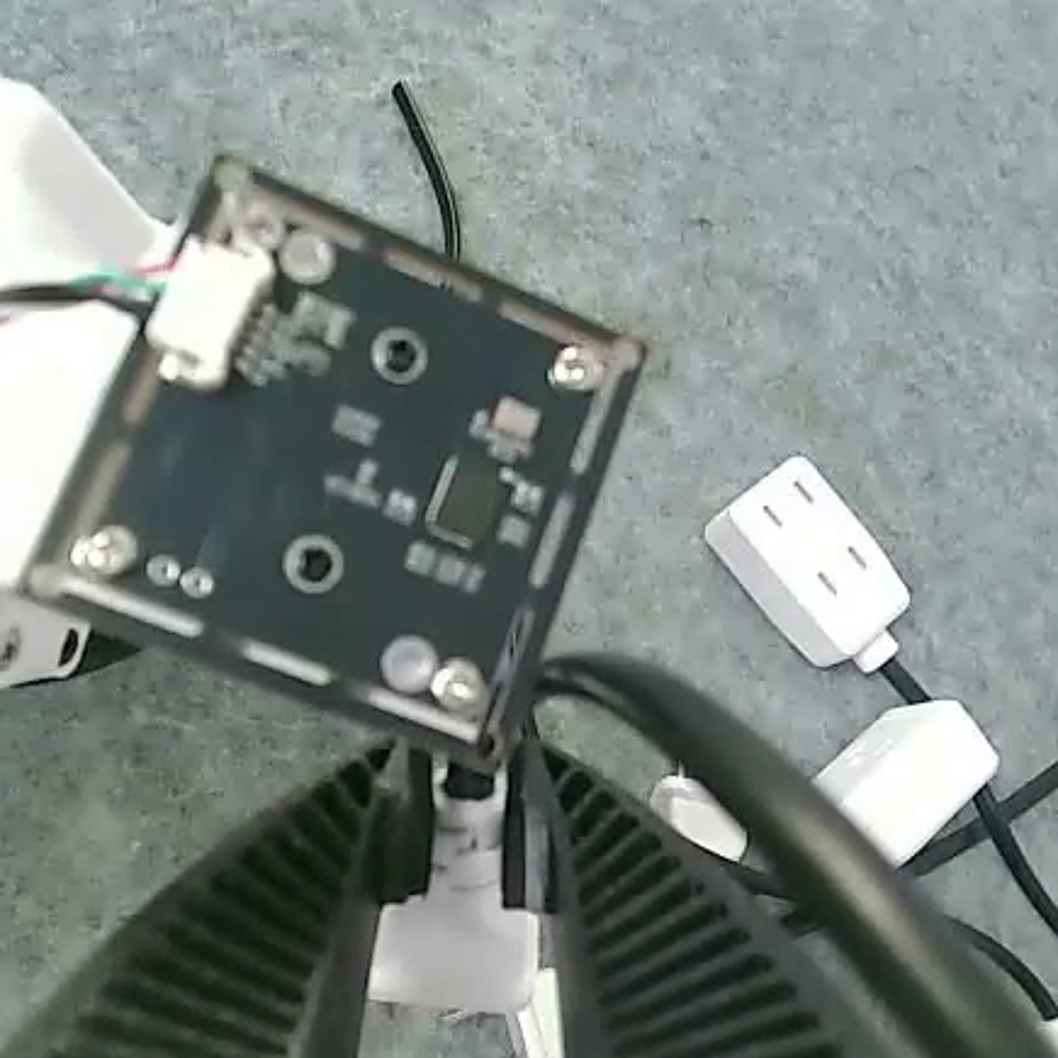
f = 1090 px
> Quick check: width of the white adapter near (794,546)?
3.4 centimetres
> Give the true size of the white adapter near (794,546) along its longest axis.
5.6 centimetres
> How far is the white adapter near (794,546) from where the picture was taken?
27.6 centimetres
